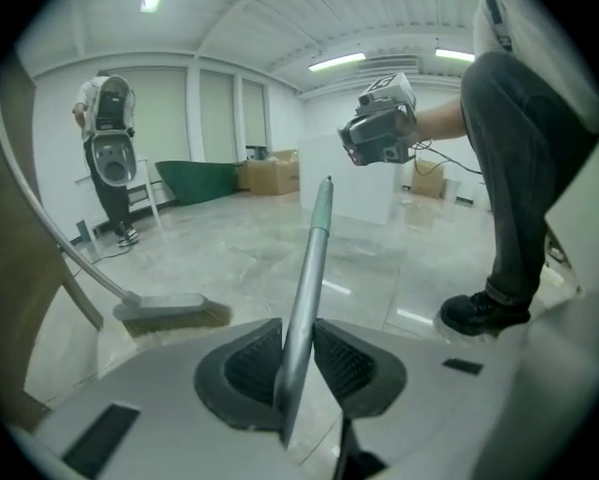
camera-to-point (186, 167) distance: 1.62m.
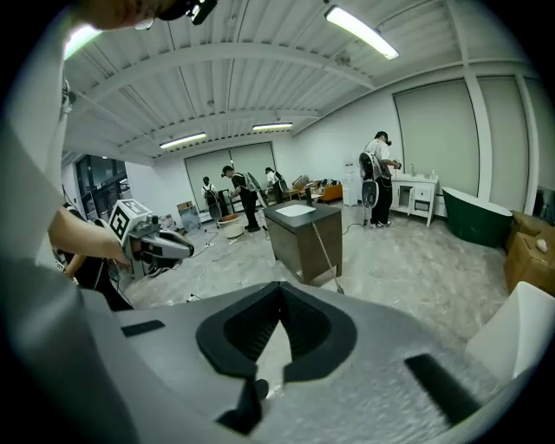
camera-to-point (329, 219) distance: 1.03m.
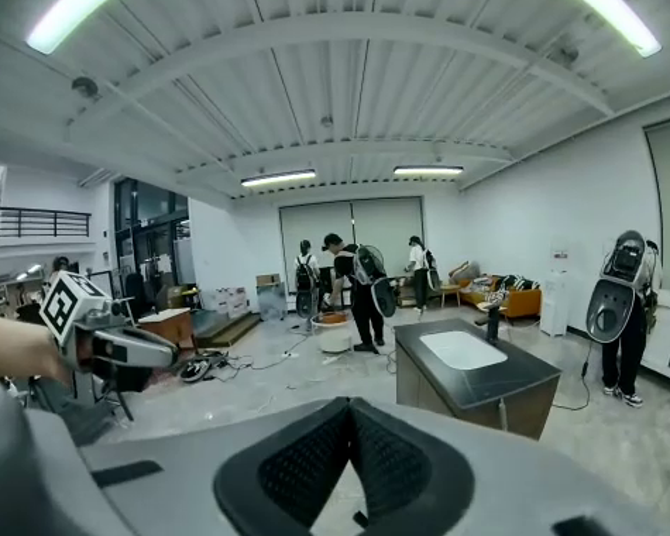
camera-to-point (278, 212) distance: 5.03m.
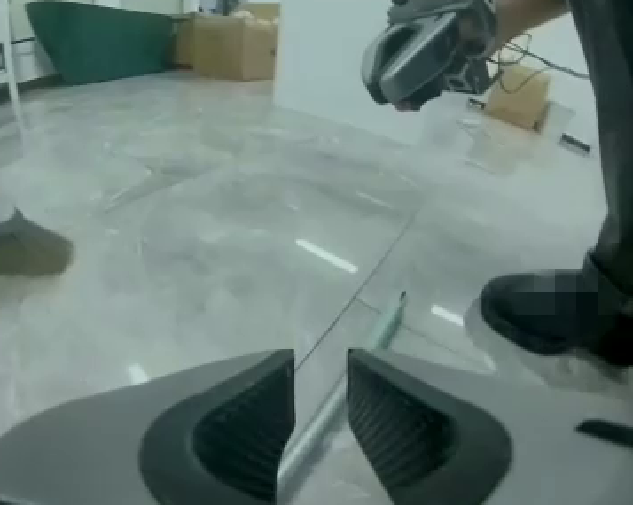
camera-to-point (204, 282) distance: 0.32m.
